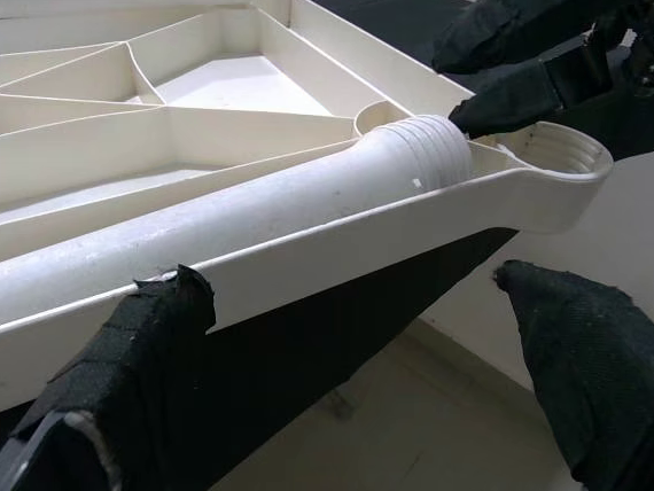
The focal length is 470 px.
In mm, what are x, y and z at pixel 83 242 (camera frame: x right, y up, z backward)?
(-72, 1, -137)

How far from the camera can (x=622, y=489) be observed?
0.067 m

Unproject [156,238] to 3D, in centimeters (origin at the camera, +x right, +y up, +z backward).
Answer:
(-5.3, 0.2, -14.3)

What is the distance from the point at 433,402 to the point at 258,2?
2.439 feet

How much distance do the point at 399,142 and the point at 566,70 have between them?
0.081 m

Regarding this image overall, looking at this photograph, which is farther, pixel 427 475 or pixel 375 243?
pixel 427 475

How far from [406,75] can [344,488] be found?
747mm

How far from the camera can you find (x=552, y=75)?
0.199 metres

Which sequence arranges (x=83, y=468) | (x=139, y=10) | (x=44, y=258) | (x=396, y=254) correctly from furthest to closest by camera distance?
1. (x=139, y=10)
2. (x=396, y=254)
3. (x=44, y=258)
4. (x=83, y=468)

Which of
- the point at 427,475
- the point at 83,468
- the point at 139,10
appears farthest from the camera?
the point at 427,475

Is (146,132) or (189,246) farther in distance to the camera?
(146,132)

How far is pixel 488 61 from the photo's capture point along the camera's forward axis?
0.167 metres

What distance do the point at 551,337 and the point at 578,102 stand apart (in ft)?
0.506

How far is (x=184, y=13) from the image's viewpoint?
35.9 centimetres

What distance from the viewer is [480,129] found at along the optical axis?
21.4 centimetres

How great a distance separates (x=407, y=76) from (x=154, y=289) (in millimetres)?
241

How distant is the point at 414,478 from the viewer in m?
0.821

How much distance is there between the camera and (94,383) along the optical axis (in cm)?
6.3

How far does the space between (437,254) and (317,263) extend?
0.202ft

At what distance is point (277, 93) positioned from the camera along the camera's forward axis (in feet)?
1.101

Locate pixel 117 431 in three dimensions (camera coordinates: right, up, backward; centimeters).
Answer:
(-2.9, -2.6, -6.4)

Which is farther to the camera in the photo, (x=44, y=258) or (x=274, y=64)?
(x=274, y=64)

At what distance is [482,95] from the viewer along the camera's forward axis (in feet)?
0.692
